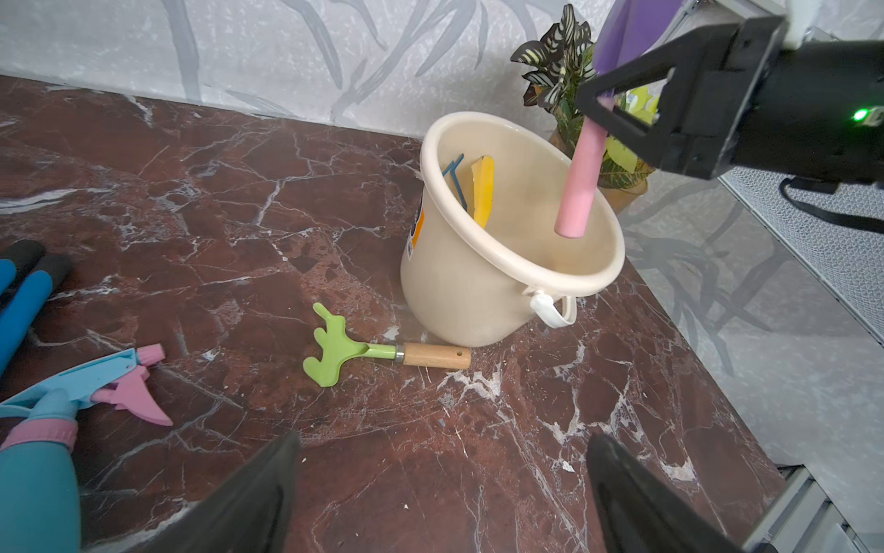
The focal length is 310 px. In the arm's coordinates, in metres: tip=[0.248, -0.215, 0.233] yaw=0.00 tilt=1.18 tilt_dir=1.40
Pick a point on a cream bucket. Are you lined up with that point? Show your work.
Cream bucket: at (454, 296)
Spot straight below the gripper: (336, 508)
Gap right in the image ≈ 0.068 m
Gap up in the image ≈ 0.154 m
Image right, in the arm's axes = (cos(yaw), sin(yaw)) = (cos(0.00), sin(0.00)) = (1.000, 0.000)
Image up, in the arm's axes = (-sin(yaw), cos(yaw)) = (0.000, 1.000)
Move = gap right × image right + gap up × image up = 0.068 × (1.000, 0.000) + 0.154 × (0.000, 1.000) = (0.068, 0.154) m
Goal = tip + move = (0.248, -0.215) + (0.068, 0.154) = (0.316, -0.061) m
Length of the move = √(0.068² + 0.154²) = 0.168 m
Lined up (within 0.02 m)? 0.168 ≥ 0.02, so no
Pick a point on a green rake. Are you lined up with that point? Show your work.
Green rake: at (345, 349)
Spot straight below the gripper: (336, 508)
Gap right in the image ≈ -0.018 m (measured in the arm's xy plane; from this camera angle, the point appears right of the landing spot)
Gap up in the image ≈ 0.125 m
Image right, in the arm's axes = (cos(yaw), sin(yaw)) = (cos(0.00), sin(0.00)) = (1.000, 0.000)
Image up, in the arm's axes = (-sin(yaw), cos(yaw)) = (0.000, 1.000)
Move = gap right × image right + gap up × image up = -0.018 × (1.000, 0.000) + 0.125 × (0.000, 1.000) = (-0.018, 0.125) m
Goal = tip + move = (0.248, -0.215) + (-0.018, 0.125) = (0.230, -0.090) m
Length of the move = √((-0.018)² + 0.125²) = 0.126 m
Lined up (within 0.02 m)? 0.126 ≥ 0.02, so no
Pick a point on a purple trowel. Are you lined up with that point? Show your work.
Purple trowel: at (578, 186)
Spot straight below the gripper: (336, 508)
Gap right in the image ≈ 0.125 m
Gap up in the image ≈ 0.191 m
Image right, in the arm's axes = (cos(yaw), sin(yaw)) = (cos(0.00), sin(0.00)) = (1.000, 0.000)
Image up, in the arm's axes = (-sin(yaw), cos(yaw)) = (0.000, 1.000)
Move = gap right × image right + gap up × image up = 0.125 × (1.000, 0.000) + 0.191 × (0.000, 1.000) = (0.125, 0.191) m
Goal = tip + move = (0.248, -0.215) + (0.125, 0.191) = (0.373, -0.024) m
Length of the move = √(0.125² + 0.191²) = 0.228 m
Lined up (within 0.02 m)? 0.228 ≥ 0.02, so no
